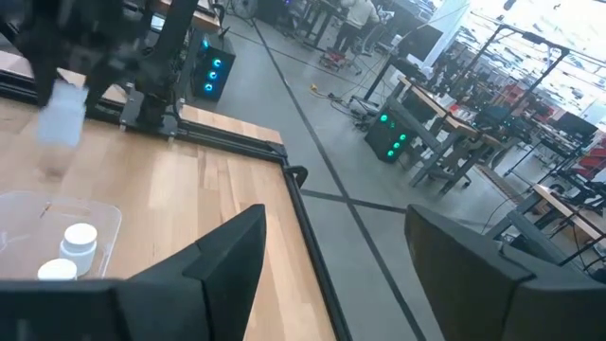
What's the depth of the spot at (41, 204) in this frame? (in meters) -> Roughly 0.49 m from the viewpoint.
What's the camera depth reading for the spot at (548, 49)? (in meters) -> Approximately 3.68 m.
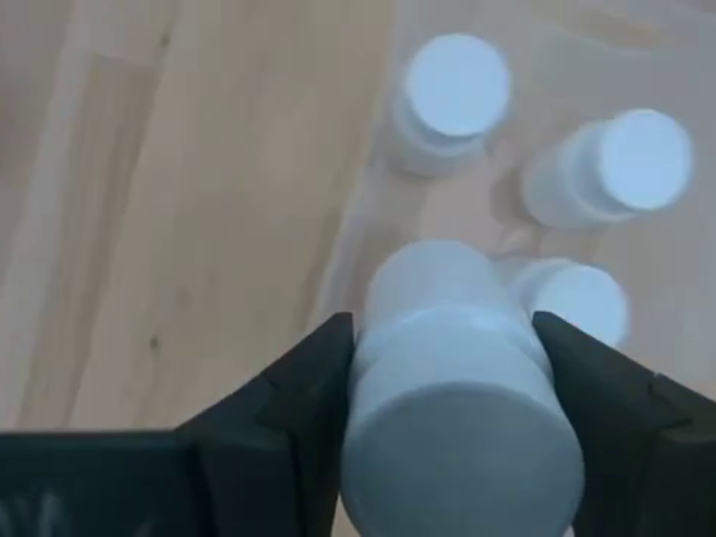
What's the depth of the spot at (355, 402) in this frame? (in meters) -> Roughly 0.08 m from the viewpoint.
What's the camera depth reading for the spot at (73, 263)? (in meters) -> Approximately 0.25 m.
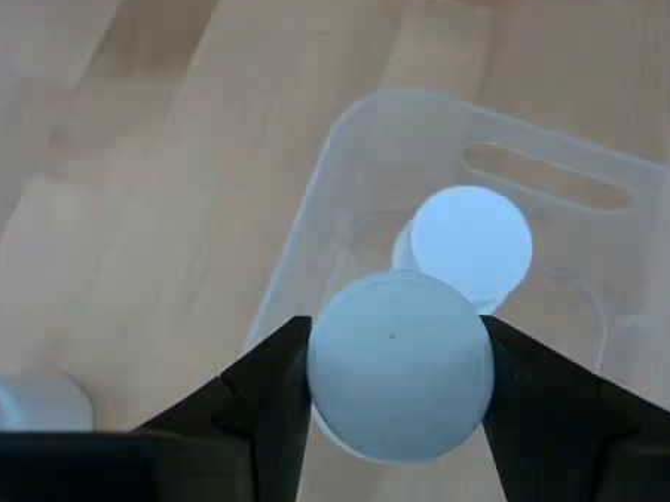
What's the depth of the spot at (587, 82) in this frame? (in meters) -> Roughly 0.25 m from the viewpoint.
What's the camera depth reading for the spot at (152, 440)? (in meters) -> Approximately 0.04 m.
